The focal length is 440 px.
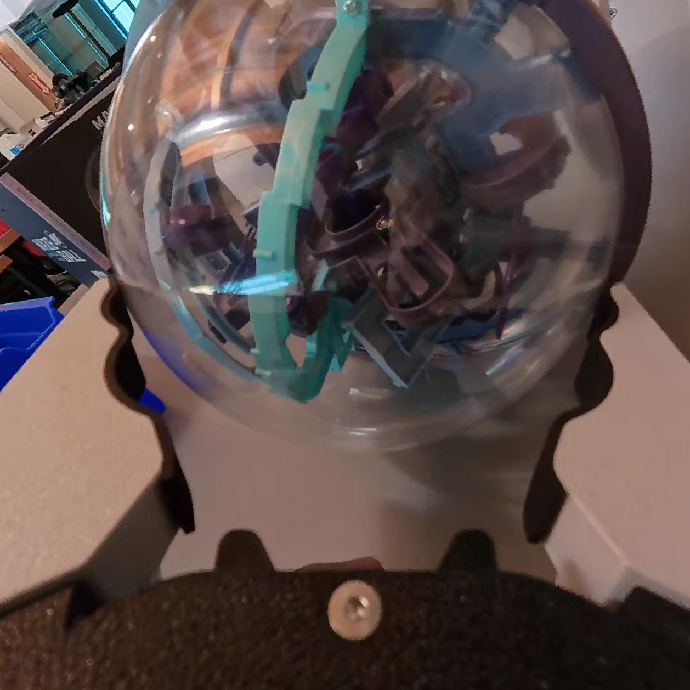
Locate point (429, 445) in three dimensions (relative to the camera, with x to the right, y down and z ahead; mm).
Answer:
(35, 40, 186)

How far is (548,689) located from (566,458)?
3.4 cm

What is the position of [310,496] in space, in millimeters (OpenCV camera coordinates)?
(-15, 65, 203)

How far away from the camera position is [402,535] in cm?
16.9

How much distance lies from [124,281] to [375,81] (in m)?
0.077

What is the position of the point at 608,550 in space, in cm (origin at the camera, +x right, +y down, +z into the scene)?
(3.6, 2.7, 6.1)

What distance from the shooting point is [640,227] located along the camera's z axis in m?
0.106

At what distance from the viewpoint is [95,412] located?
83 mm

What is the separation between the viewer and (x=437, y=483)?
17.4 cm

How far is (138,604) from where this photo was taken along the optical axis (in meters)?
0.054

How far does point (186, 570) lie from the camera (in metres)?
0.217

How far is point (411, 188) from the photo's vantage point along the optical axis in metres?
0.092

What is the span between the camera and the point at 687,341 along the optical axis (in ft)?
0.503

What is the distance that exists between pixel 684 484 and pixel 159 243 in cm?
11.1

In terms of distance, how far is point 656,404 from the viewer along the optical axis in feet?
0.269

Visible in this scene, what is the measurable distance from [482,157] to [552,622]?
3.25 inches
